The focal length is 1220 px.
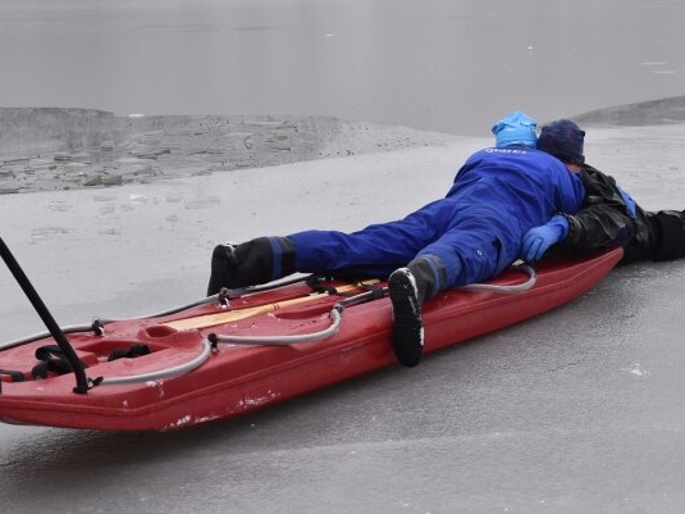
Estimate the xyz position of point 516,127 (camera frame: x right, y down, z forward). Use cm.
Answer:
(73, -55, 513)

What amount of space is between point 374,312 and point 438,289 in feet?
0.80

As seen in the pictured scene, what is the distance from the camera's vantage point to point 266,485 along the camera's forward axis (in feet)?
10.4

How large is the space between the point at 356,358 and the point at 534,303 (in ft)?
3.26

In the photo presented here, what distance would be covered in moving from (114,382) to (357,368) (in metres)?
0.95

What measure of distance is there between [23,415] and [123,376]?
314 millimetres

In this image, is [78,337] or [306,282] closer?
[78,337]

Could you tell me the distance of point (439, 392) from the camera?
3848 millimetres

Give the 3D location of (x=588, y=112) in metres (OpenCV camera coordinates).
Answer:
(2.02, -1.19, 10.00)

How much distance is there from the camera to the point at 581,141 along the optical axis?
5.16 meters

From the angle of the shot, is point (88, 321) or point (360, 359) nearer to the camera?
point (360, 359)

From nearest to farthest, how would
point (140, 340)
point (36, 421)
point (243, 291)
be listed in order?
point (36, 421)
point (140, 340)
point (243, 291)

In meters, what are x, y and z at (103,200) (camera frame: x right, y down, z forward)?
(-1.31, -0.31, 6.71)

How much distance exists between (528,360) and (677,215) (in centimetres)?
157

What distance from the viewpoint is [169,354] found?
3432 millimetres

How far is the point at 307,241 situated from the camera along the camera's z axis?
441cm

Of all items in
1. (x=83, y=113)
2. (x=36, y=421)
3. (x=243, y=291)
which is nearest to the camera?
(x=36, y=421)

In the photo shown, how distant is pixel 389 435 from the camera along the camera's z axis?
3498mm

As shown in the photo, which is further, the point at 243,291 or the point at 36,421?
the point at 243,291

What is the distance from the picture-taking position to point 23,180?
7.38 m

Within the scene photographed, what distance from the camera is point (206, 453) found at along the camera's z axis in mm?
3382

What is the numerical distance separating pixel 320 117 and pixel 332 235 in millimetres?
5562

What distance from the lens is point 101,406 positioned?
3.12 m
